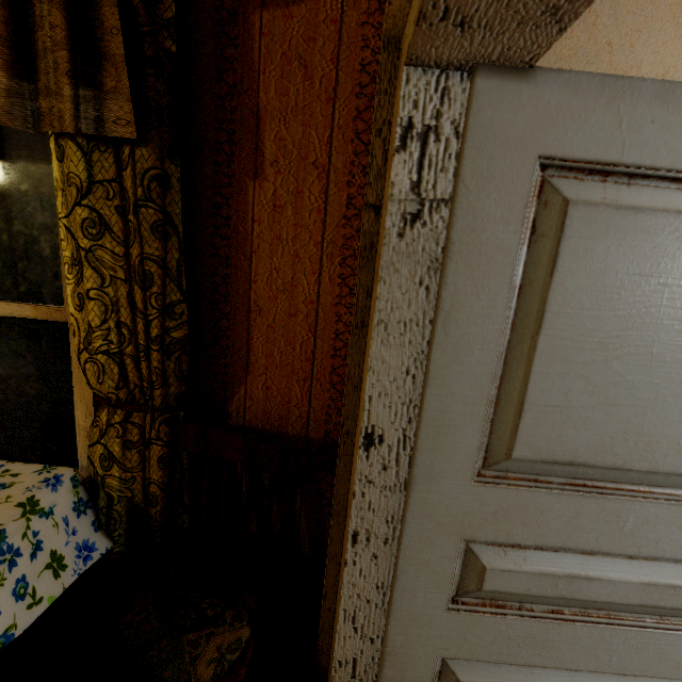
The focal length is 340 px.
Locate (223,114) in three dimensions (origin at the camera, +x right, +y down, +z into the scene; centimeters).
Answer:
(-41, -80, 120)

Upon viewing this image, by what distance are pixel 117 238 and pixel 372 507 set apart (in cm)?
117

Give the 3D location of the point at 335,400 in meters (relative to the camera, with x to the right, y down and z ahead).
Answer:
(-0.02, 0.25, 1.42)

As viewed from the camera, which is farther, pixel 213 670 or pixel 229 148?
pixel 229 148

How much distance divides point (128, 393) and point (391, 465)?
104 cm

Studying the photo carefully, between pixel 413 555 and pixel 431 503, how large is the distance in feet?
0.49

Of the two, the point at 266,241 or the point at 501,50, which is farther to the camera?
the point at 266,241

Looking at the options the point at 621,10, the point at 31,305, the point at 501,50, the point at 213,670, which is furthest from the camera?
the point at 31,305

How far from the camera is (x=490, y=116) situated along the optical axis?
626mm

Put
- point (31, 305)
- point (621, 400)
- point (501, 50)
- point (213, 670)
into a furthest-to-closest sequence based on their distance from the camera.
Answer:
point (31, 305), point (213, 670), point (621, 400), point (501, 50)

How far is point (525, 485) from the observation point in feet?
2.60

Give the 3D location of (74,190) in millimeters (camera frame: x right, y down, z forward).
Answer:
(-848, -479, 1083)

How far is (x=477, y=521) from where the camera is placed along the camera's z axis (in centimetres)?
81

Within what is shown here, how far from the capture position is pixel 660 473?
0.78m

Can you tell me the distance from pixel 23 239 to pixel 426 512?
5.79 ft

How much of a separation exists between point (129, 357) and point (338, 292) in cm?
80

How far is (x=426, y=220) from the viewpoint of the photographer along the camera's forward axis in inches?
27.4

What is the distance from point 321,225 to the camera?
4.18 ft

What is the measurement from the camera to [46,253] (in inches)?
54.0

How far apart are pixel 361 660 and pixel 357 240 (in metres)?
1.31

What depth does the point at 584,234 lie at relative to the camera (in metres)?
0.67

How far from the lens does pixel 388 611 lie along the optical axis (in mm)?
891

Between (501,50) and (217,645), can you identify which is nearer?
(501,50)
